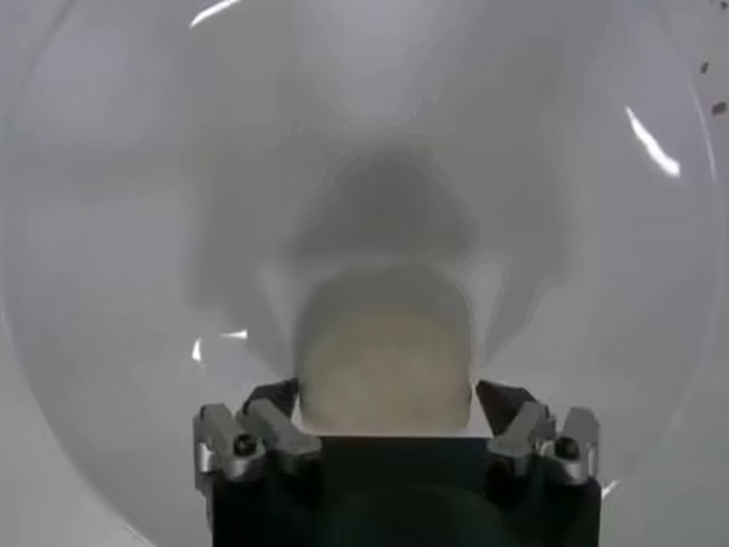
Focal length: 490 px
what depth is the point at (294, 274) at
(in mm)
227 millimetres
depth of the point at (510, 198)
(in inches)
9.2 inches
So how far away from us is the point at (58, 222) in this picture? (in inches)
7.9 inches
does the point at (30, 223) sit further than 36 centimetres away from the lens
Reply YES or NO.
NO
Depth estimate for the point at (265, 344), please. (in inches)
9.1 inches
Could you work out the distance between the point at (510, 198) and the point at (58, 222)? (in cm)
20.1 centimetres
